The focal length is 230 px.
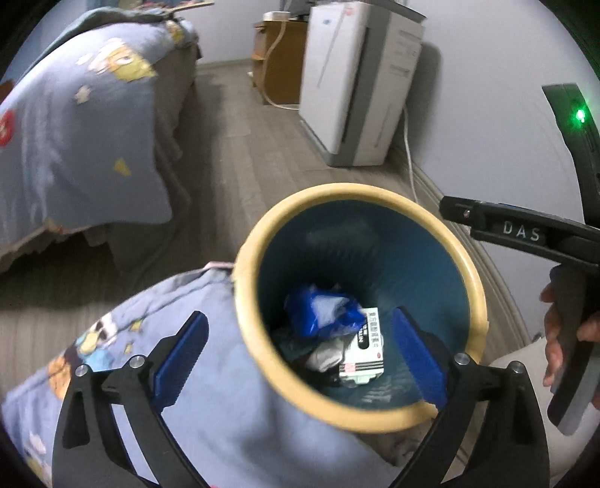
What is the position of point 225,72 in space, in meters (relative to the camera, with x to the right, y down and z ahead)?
(-0.732, -1.715, 1.686)

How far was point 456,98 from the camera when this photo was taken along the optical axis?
445 mm

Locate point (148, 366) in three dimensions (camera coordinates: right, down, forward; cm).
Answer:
(-5.5, 4.2, 6.2)

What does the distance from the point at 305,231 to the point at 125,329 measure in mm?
223

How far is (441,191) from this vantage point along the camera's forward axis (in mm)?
624

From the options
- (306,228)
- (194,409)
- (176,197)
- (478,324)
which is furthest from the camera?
(176,197)

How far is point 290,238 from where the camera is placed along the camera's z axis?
253mm

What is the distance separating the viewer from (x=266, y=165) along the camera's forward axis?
0.723m

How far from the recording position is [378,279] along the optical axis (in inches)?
14.44

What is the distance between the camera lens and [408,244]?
29.1cm

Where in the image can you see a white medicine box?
(366, 349)

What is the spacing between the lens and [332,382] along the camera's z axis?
12.82 inches

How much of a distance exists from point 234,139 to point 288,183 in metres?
0.354

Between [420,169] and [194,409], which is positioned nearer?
[194,409]

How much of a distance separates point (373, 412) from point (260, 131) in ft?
3.201

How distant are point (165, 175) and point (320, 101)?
0.573 meters

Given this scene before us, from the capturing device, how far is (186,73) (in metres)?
0.863

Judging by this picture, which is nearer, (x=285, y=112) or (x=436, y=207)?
(x=436, y=207)
